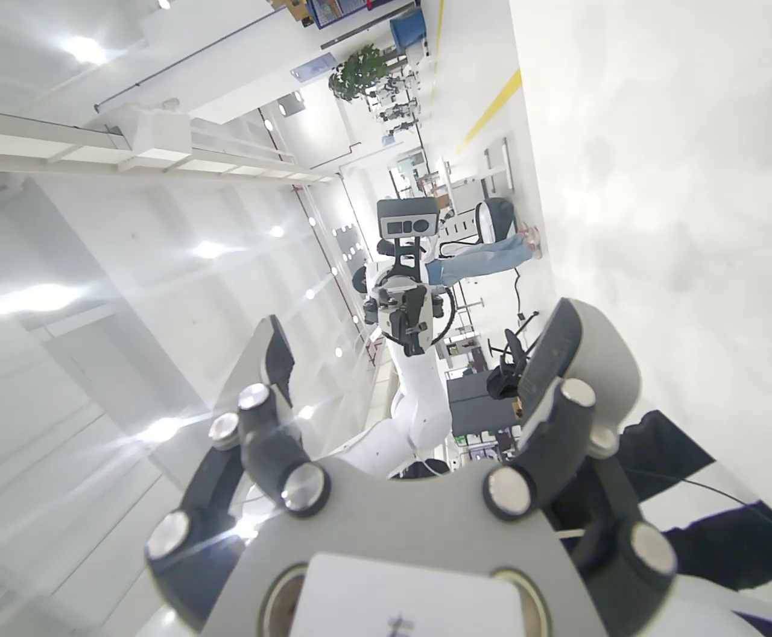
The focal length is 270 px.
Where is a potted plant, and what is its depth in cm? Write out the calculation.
Position in the image: (365, 67)
Endpoints: (333, 92), (384, 53)
Size in pixels = √((384 - 333)² + (92 - 53)²) = 64 px
True size ≈ 99.5 cm
Depth = focal length × true size / size in pixels = 270 × 99.5 / 64 = 419.8 cm
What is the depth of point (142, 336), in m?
3.27
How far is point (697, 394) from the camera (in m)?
0.23
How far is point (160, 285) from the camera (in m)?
3.47
